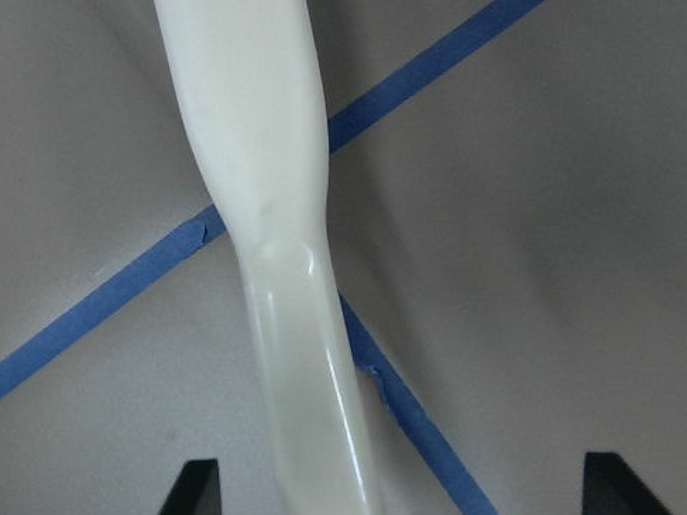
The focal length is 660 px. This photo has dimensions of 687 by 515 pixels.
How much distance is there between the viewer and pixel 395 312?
8.76 inches

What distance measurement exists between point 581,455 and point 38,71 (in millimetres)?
225

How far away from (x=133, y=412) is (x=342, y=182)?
0.105 meters

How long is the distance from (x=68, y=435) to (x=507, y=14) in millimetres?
205

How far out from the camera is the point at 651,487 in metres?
0.225

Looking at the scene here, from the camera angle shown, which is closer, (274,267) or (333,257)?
(274,267)

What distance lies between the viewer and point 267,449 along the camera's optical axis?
225 millimetres

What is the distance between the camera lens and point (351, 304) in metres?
0.222

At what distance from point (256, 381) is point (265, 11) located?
120 millimetres

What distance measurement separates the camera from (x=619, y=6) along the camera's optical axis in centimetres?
21.7

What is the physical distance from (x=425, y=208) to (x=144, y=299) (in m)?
0.100

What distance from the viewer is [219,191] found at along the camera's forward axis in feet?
0.558

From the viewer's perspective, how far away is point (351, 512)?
17.0 centimetres

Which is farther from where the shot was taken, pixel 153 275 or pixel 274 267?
pixel 153 275

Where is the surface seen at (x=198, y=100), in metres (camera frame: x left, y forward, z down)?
(0.037, 0.169, -0.040)

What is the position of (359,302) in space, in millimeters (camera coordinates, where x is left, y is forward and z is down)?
(-5, 222, 15)

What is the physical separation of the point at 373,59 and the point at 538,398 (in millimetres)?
127

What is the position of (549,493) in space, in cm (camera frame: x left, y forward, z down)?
(-7.0, 22.5, 8.0)

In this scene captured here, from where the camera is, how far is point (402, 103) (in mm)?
219

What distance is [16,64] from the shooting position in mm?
219
